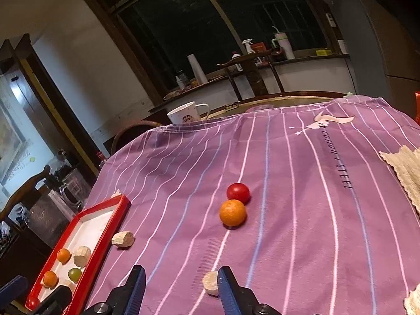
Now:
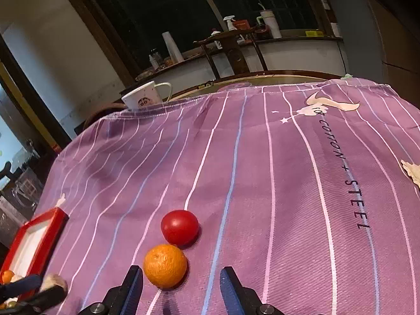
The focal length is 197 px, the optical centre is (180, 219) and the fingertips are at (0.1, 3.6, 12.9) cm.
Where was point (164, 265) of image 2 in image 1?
[235, 208]
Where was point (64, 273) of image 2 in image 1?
[138, 238]
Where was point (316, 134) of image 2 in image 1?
[319, 141]
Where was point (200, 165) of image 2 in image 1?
[243, 162]
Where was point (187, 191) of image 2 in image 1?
[237, 177]
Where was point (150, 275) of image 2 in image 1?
[225, 215]
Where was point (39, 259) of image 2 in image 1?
[109, 232]
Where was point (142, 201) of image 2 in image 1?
[203, 185]
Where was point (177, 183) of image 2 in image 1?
[230, 173]
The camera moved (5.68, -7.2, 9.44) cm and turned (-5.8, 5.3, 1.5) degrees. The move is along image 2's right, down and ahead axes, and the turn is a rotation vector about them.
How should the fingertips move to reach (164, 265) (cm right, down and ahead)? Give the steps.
Same point in image 1: (235, 208)
Lens distortion: small
With the camera's turn undone = (235, 208) rotated by (5.8, -5.3, -1.5) degrees = (216, 187)
Shift in y = 187 - 265 = -78 px
Pixels from centre = 187 - 219 = -32 px
Depth = (focal length * move down - pixels from centre * move ahead) / shift = (197 * (-7.2) - (-32) * 9.44) / (-78) = (-1418.4 - (-302.08)) / (-78) = -1116.32 / (-78) = 14.3 cm
Right of the camera = (x - centre x) * depth / focal length = (164 - 180) * 14.3 / 197 = -1.2 cm
Down from the camera = (y - centre y) * depth / focal length = (265 - 219) * 14.3 / 197 = 3.3 cm
Offset = (right, down, depth) - fingertips = (-1.2, 3.3, 14.3) - (0.1, 3.6, 12.9) = (-1.3, -0.3, 1.4) cm
Between the fingers? maybe
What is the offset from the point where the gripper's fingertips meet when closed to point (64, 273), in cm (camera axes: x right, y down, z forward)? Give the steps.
Same point in image 1: (138, 238)
Lens distortion: too large to triangulate
Estimated depth ~ 22.6 cm
Right of the camera ~ -15.7 cm
Down from the camera ~ 7.4 cm
Offset = (right, down, depth) - fingertips = (-15.7, 7.4, 22.6) - (0.1, 3.6, 12.9) = (-15.8, 3.8, 9.7) cm
Between the fingers? no
